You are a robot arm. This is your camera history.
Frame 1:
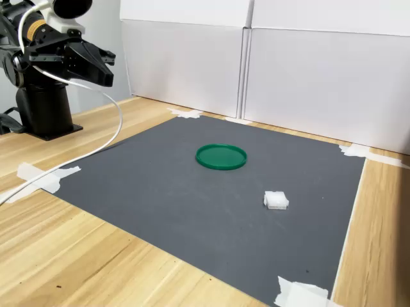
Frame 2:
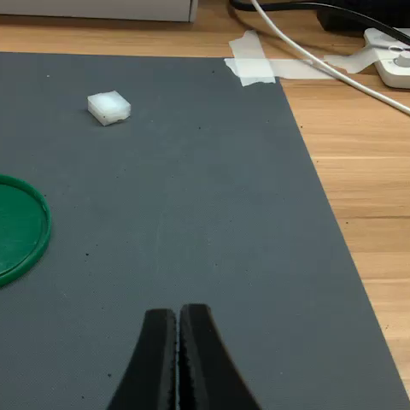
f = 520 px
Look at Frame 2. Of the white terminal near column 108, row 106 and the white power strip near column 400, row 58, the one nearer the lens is the white terminal.
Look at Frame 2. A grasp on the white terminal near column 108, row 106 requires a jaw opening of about 2.9 cm.
